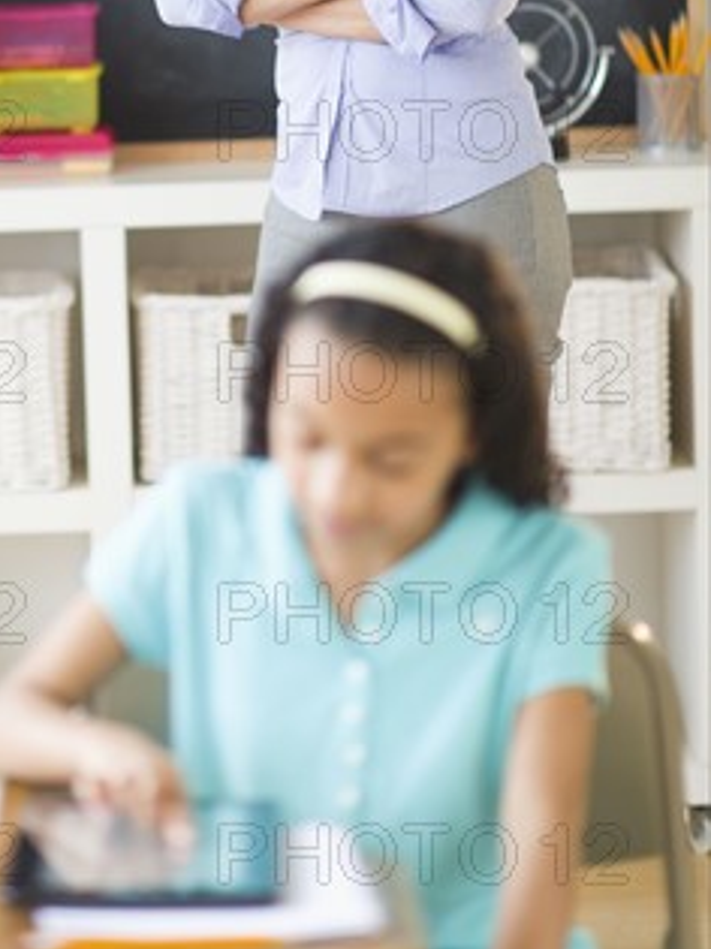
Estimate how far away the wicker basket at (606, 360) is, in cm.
342.8
